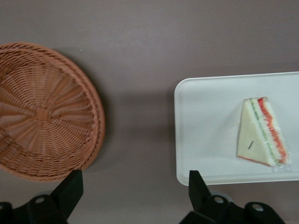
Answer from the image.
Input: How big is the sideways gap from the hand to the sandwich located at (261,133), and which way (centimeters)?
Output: right 26.3 centimeters
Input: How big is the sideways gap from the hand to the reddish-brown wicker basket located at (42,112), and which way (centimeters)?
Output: left 22.6 centimeters
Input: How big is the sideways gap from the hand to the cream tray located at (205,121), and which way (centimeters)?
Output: right 13.9 centimeters
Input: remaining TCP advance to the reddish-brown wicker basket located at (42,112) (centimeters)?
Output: 24.4 centimeters
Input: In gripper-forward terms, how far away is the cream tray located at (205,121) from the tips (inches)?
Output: 9.9 inches
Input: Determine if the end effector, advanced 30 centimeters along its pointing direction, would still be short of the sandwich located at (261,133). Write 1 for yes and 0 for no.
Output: 0
